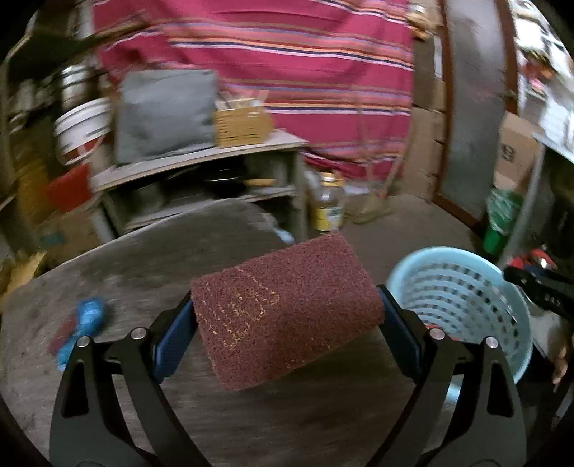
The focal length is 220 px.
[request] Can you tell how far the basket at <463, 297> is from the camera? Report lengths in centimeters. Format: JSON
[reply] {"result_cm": 29.2}
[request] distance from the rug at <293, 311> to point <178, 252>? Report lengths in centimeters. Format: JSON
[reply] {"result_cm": 29.6}
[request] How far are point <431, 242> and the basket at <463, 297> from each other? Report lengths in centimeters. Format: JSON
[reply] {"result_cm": 95.3}
